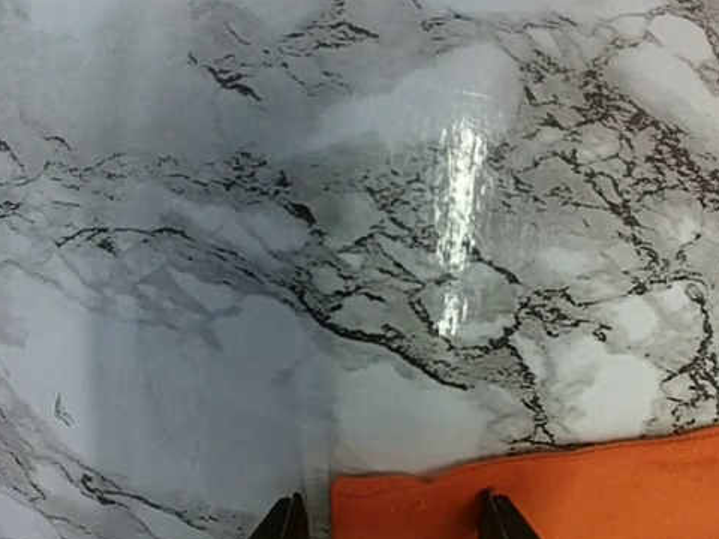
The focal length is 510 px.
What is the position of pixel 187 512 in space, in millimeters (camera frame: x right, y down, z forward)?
(-39, 54, 100)

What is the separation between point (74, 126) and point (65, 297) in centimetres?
3.5

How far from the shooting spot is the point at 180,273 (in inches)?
3.67

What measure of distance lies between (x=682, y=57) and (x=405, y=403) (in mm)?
95

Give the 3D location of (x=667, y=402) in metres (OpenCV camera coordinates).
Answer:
(0.069, 0.031, 0.097)

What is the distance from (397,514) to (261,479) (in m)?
0.03

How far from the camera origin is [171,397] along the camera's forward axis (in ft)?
0.32

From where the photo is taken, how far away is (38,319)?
95mm

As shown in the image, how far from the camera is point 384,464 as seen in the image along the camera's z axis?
0.10 m

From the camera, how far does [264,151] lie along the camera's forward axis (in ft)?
0.30

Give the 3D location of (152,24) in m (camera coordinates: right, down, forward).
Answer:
(-0.042, -0.048, 0.087)

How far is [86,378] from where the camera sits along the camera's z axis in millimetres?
96

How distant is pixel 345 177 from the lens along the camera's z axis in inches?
3.59

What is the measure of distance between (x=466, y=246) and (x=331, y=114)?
35mm

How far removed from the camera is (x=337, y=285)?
94 mm

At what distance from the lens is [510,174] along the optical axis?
91 millimetres

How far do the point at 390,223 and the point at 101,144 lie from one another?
0.06 meters

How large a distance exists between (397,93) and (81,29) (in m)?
0.07
